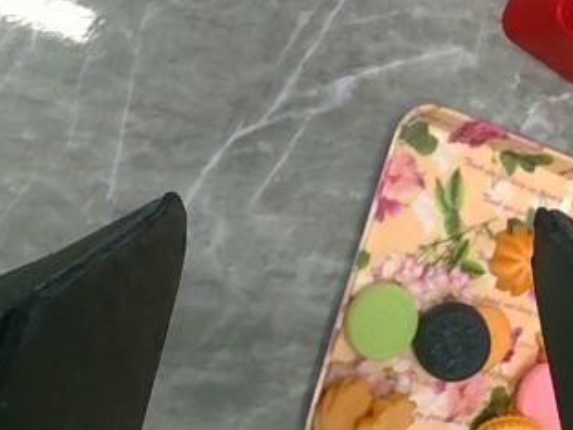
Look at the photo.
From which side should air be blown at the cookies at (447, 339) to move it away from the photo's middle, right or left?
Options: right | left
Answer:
left
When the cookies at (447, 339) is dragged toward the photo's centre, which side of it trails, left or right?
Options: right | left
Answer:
right
